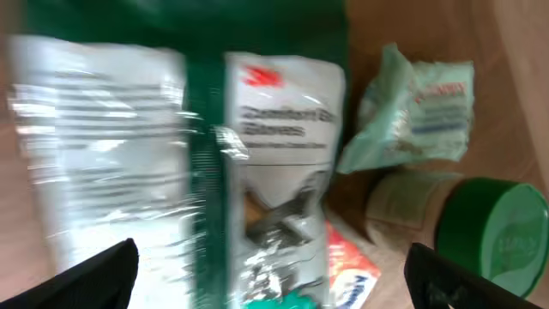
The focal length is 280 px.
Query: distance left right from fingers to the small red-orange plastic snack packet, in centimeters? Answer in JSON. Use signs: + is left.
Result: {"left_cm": -6}
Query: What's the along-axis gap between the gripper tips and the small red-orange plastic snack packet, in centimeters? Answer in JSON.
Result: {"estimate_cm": 7}
